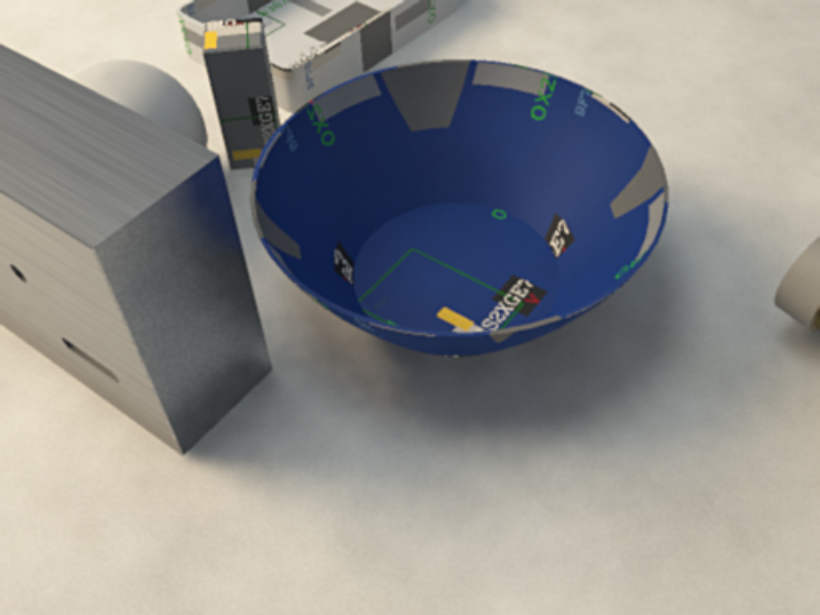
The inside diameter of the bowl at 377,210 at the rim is 4.9 inches.
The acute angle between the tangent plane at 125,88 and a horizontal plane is 22°.
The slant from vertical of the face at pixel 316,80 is 0°.
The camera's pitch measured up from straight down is 41°.
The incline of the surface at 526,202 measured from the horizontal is 53°.
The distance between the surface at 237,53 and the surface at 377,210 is 2.9 inches.
